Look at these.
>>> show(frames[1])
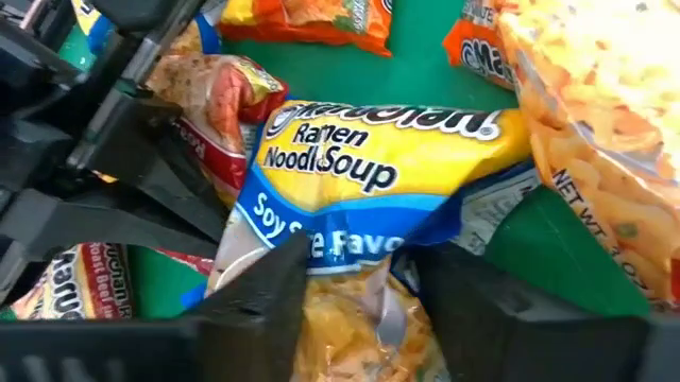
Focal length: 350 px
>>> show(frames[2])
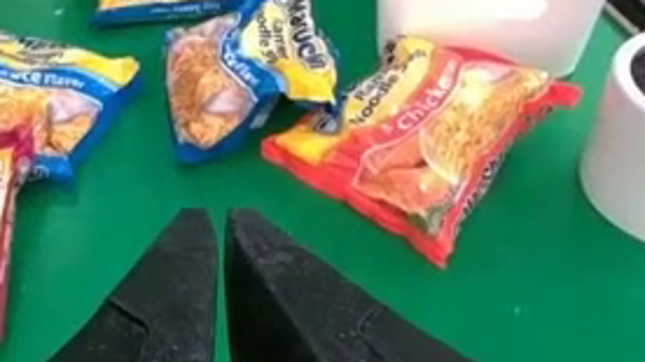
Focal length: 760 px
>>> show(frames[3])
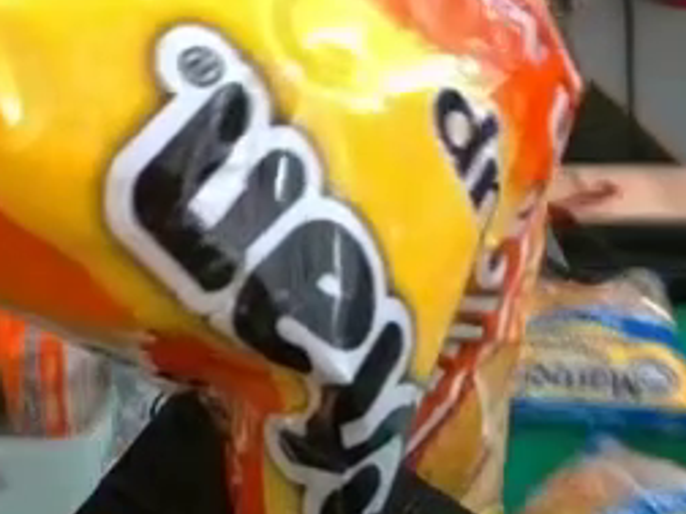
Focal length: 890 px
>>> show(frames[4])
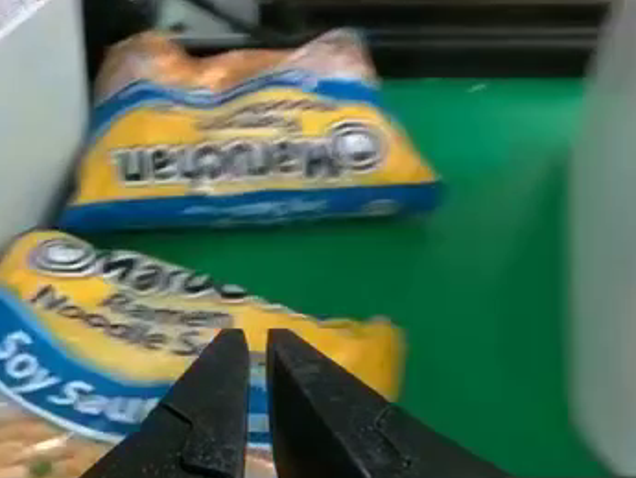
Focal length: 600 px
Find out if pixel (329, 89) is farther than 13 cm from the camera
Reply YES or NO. YES
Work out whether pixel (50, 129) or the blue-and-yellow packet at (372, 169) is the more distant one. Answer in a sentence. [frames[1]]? Of pixel (50, 129) and the blue-and-yellow packet at (372, 169), the camera is farther from pixel (50, 129).
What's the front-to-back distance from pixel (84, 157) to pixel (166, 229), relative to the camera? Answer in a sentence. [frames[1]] With pixel (84, 157) set to zero depth, pixel (166, 229) sits at 2.3 cm.
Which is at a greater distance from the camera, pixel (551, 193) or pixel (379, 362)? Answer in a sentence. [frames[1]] Depth comparison of pixel (551, 193) and pixel (379, 362): the farther is pixel (551, 193).
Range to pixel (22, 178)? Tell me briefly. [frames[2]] The scene depth at pixel (22, 178) is 41.0 cm.
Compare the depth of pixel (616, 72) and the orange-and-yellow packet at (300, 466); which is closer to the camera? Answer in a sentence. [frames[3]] Looking at pixel (616, 72) and the orange-and-yellow packet at (300, 466), the camera sits closer to the orange-and-yellow packet at (300, 466).
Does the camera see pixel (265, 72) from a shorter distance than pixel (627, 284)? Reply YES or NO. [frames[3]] YES
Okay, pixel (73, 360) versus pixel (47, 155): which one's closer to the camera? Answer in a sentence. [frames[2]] Pixel (73, 360) and pixel (47, 155) differ in depth, and the closer of them is pixel (73, 360).
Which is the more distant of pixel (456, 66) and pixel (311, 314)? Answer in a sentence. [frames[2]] Ranking pixel (456, 66) and pixel (311, 314) by depth, the farther comes out as pixel (456, 66).
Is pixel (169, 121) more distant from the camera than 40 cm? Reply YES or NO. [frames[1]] NO
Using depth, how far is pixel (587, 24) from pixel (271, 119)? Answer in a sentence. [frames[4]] The segment joining pixel (587, 24) and pixel (271, 119) has a length of 21.7 cm.
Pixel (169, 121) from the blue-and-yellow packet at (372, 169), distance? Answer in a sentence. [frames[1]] The distance of pixel (169, 121) from the blue-and-yellow packet at (372, 169) is about 10.9 cm.
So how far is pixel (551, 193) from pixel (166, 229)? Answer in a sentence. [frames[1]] Measured in 3D, the distance from pixel (551, 193) to pixel (166, 229) is 14.9 cm.
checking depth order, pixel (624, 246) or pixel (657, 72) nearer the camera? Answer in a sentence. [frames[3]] Out of pixel (624, 246) and pixel (657, 72), closest to the camera is pixel (624, 246).
